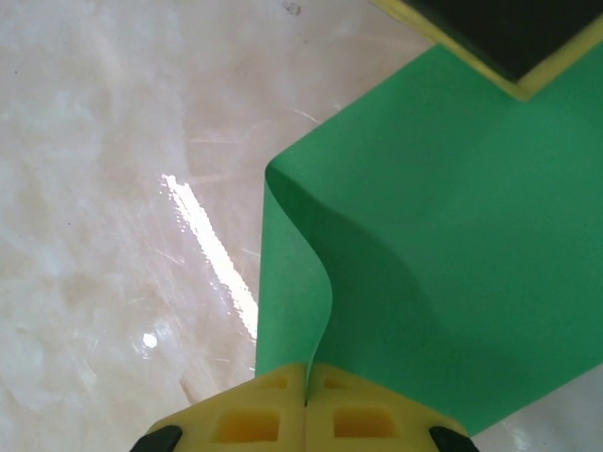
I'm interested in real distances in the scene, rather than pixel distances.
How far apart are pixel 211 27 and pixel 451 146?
0.080m

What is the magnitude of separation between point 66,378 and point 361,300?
109 millimetres

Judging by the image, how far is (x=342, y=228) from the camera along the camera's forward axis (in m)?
0.113

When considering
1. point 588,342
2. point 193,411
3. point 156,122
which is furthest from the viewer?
point 156,122

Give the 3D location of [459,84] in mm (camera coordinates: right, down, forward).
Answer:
(42, -37, 104)

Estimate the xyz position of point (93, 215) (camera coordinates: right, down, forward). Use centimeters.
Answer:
(-7.0, -0.4, 13.3)

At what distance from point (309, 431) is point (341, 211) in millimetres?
64

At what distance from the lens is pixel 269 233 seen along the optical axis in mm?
119

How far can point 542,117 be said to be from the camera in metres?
0.100

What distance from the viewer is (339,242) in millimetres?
113

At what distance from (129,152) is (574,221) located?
0.432 ft

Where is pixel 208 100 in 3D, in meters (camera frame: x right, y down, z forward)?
(-0.029, -0.039, 0.123)

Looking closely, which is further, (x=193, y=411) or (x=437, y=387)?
(x=437, y=387)

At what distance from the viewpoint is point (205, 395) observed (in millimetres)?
128

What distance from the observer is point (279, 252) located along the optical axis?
0.117 metres

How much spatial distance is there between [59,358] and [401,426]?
12.9cm

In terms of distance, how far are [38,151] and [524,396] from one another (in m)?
0.171

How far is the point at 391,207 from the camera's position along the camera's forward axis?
109 mm

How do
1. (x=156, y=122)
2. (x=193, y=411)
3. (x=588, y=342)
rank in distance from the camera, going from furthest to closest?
(x=156, y=122) → (x=588, y=342) → (x=193, y=411)

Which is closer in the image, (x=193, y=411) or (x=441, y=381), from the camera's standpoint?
(x=193, y=411)

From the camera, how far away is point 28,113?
137 mm

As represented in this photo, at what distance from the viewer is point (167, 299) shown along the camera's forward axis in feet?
0.423
